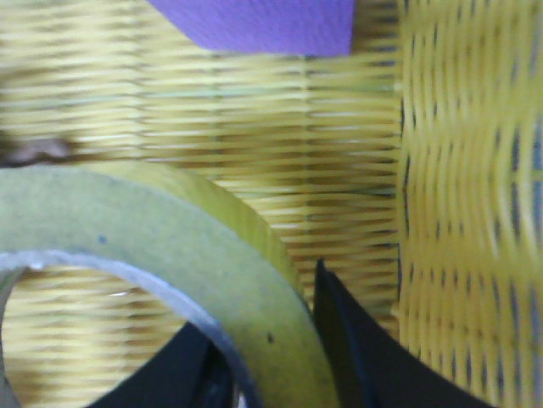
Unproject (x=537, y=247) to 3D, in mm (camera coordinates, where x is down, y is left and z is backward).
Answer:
(14, -69, -109)

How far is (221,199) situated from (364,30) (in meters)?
0.116

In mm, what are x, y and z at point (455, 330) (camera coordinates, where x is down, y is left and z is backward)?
(45, -61, -139)

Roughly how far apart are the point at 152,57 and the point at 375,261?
12.6cm

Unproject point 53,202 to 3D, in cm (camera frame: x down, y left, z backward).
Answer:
(0.1, 3.6, -7.1)

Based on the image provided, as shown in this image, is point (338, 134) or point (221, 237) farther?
point (338, 134)

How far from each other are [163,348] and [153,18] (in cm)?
14.6

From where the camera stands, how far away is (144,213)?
0.072 meters

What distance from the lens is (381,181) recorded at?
0.556 feet

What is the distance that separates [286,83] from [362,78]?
1.21 inches

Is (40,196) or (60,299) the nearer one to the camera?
(40,196)

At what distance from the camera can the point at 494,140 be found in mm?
122

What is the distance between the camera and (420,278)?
0.157 metres

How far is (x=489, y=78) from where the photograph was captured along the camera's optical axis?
122 millimetres

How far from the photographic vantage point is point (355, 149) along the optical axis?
6.71 inches

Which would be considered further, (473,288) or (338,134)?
(338,134)

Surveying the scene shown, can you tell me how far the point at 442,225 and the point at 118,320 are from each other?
136mm

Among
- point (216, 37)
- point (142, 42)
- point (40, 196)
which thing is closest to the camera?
point (40, 196)

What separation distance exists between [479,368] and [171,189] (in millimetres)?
111

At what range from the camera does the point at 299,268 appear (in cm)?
17.2

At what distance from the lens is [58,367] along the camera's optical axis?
0.183 m

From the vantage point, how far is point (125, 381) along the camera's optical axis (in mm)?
67

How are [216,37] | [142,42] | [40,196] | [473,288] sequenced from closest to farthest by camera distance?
[40,196]
[473,288]
[216,37]
[142,42]
